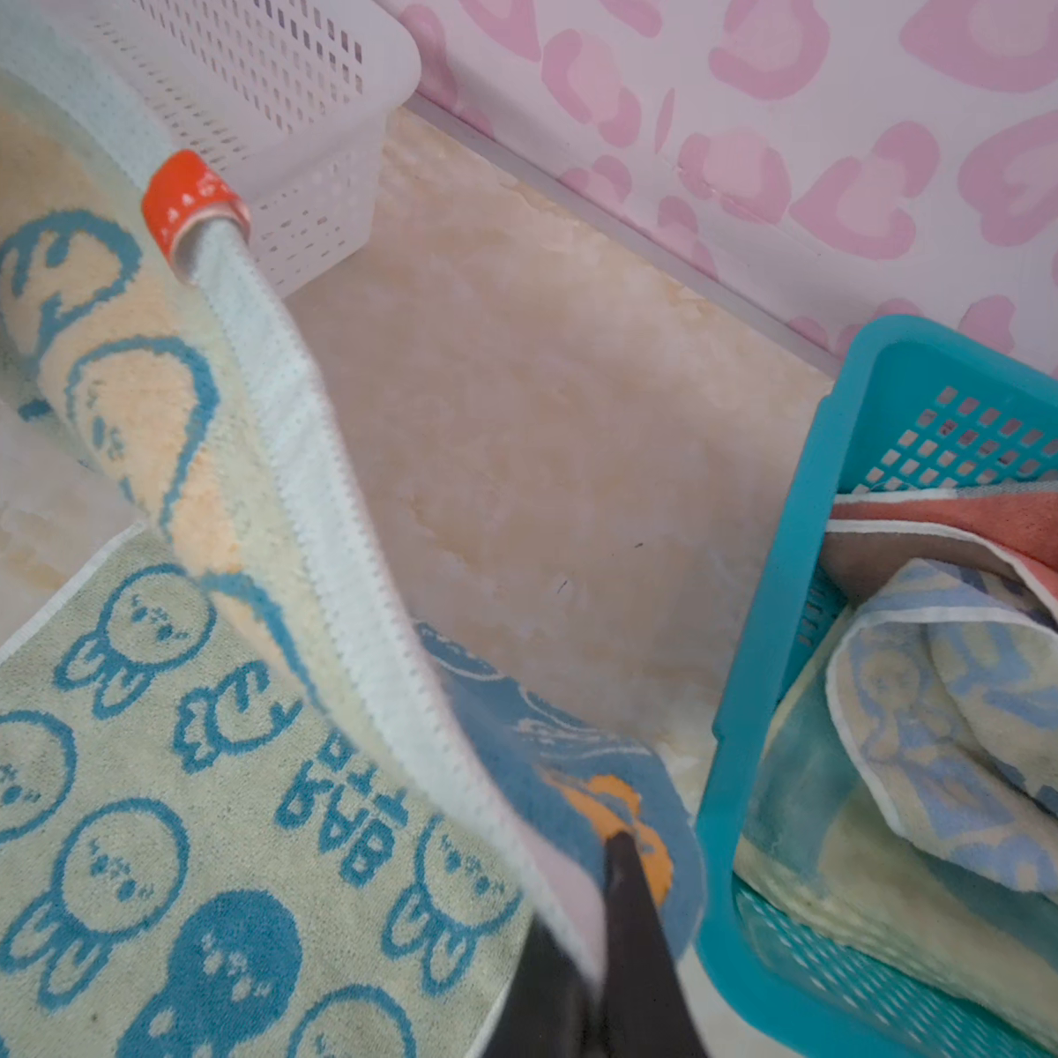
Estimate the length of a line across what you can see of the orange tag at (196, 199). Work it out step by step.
True size ≈ 1.9 cm
Endpoints: (143, 216), (231, 189)
Apparent size = sqrt((231 - 143)^2 + (216 - 189)^2) = 92 px
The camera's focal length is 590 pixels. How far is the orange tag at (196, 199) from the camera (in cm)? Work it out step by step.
Depth = focal length * true size / apparent size = 590 * 1.9 / 92 = 12.2 cm
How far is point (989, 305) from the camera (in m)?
0.34
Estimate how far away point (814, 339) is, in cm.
41.6
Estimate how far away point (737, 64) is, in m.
0.32
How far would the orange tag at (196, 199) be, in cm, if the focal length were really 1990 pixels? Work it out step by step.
Depth = focal length * true size / apparent size = 1990 * 1.9 / 92 = 41.1 cm
